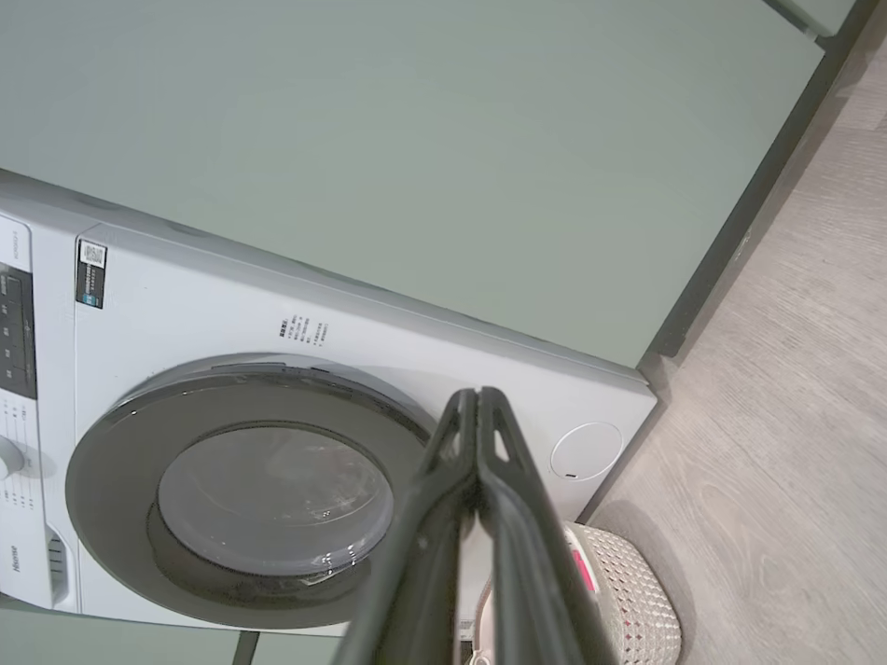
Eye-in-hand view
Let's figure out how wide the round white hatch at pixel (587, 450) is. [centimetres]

11.7

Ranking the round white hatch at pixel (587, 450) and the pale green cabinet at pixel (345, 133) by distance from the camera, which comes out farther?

round white hatch

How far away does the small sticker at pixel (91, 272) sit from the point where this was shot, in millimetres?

449

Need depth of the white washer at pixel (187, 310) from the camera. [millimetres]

484

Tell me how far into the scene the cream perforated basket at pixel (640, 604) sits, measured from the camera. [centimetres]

55.5

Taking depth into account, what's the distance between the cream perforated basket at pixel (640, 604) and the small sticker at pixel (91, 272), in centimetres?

71.2

